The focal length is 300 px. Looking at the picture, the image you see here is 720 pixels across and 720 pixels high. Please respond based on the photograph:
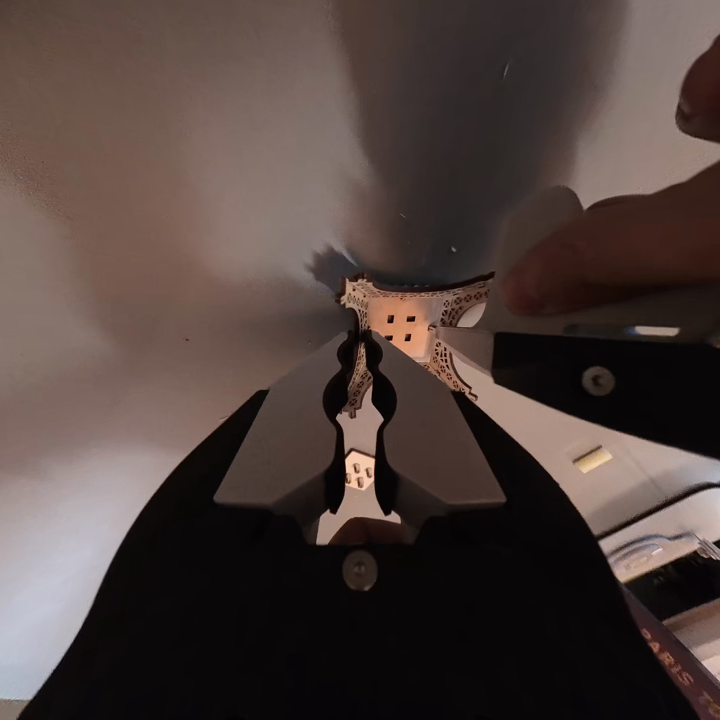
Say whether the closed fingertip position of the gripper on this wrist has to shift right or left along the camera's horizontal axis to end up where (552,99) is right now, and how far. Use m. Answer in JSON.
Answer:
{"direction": "right", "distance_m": 0.076}

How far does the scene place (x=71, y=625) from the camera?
267mm

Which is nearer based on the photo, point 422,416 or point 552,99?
point 422,416

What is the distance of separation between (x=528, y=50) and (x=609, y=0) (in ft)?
0.10

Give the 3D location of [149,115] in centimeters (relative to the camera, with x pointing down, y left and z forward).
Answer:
(-8.3, 7.2, 10.3)

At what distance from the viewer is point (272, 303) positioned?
144 millimetres

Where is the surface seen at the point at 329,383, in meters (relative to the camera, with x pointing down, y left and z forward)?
(0.008, 0.010, 0.097)

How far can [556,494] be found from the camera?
2.59 inches

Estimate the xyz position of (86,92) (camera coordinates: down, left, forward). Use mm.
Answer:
(-87, 89, 98)

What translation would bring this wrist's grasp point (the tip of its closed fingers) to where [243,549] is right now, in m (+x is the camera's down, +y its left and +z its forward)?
(0.048, 0.020, -0.100)

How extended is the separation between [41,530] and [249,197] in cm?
25.5

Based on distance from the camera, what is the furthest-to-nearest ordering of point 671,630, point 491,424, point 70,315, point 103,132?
point 671,630, point 70,315, point 103,132, point 491,424

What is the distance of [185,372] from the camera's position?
0.511ft

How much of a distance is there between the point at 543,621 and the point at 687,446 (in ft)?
0.11

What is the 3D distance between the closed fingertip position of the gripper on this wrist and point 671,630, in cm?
36.8

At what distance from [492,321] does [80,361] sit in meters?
0.18

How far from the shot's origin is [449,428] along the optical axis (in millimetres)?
82

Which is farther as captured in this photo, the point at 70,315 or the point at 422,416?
the point at 70,315

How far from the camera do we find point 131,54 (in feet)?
0.31

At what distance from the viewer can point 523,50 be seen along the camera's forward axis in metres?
0.11

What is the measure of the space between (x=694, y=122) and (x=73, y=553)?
366 mm

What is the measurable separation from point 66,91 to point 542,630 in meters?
0.18

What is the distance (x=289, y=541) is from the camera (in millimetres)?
56

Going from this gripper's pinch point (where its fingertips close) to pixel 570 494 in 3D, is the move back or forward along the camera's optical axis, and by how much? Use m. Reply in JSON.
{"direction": "forward", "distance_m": 0.130}

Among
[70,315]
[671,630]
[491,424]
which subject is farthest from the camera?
[671,630]

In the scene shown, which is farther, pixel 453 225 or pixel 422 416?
pixel 453 225

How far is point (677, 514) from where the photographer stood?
13.14 inches
